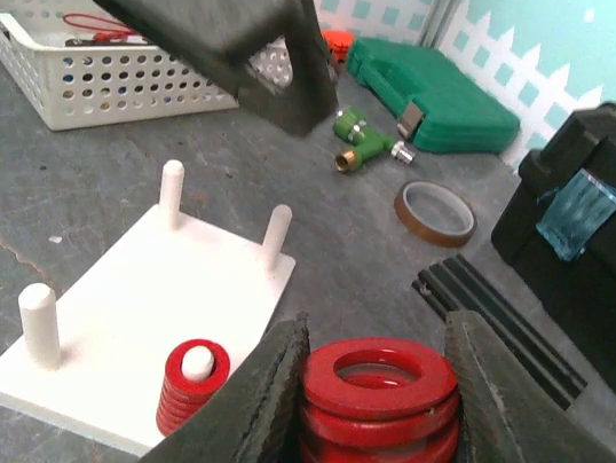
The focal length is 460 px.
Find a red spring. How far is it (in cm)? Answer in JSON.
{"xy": [184, 397], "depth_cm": 21.1}
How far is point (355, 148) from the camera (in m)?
0.508
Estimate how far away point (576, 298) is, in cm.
40.9
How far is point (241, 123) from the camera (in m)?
0.514
